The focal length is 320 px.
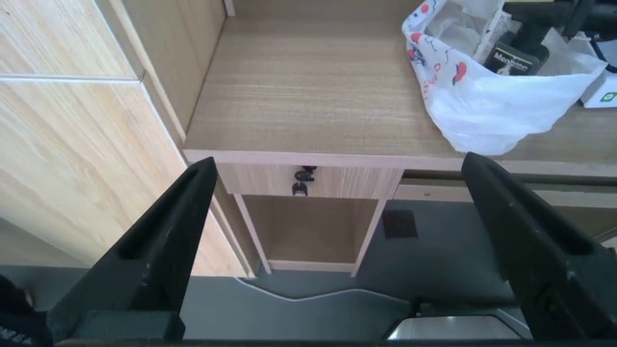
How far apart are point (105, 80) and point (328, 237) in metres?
0.759

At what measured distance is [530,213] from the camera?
0.316ft

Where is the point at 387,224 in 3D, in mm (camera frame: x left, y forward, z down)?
(-283, 1138, 159)

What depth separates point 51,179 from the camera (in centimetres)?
52.6

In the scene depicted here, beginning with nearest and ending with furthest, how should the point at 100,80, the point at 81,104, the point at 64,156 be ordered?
1. the point at 100,80
2. the point at 81,104
3. the point at 64,156

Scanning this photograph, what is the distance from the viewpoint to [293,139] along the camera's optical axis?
0.435m

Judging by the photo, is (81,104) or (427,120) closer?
(81,104)

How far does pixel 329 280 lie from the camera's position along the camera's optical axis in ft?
3.429

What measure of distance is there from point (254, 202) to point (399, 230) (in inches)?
24.30

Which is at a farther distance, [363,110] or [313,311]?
[313,311]

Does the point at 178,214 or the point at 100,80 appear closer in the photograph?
the point at 178,214

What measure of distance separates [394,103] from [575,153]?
252 millimetres

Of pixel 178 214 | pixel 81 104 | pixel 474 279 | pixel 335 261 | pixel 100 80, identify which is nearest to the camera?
pixel 178 214

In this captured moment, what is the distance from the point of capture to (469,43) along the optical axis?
53.7cm

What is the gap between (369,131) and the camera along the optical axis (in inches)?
17.53

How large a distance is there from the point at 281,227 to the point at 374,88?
0.611m

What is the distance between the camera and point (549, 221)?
0.092 metres

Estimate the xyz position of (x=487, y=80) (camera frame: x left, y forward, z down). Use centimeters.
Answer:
(-19.8, 34.8, -11.0)

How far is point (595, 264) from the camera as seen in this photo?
7.6 centimetres

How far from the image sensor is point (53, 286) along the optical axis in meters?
1.066

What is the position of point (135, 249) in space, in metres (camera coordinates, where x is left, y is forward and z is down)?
(0.047, 0.086, 0.019)

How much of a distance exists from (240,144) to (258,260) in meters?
0.684

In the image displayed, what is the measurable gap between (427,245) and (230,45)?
35.99 inches
